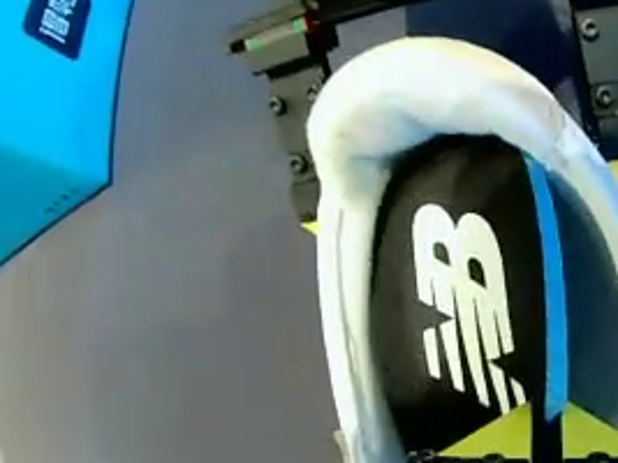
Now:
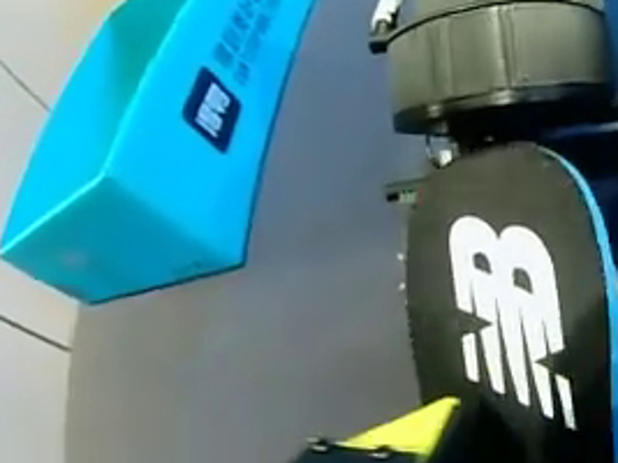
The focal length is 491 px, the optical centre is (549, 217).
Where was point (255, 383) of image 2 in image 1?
[146, 318]
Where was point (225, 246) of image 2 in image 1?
[89, 167]
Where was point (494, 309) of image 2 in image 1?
moved
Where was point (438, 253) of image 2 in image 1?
moved
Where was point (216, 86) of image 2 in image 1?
out of view
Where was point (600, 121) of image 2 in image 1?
out of view
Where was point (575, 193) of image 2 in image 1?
moved
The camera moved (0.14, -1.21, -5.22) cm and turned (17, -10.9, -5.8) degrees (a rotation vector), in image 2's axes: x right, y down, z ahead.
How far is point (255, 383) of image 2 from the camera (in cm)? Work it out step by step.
Match in image 1: (146, 318)
Lens distortion: too large to triangulate
Estimated depth ~ 27.6 cm
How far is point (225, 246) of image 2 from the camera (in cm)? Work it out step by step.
Match in image 1: (89, 167)
Lens distortion: too large to triangulate
Estimated depth ~ 30.9 cm
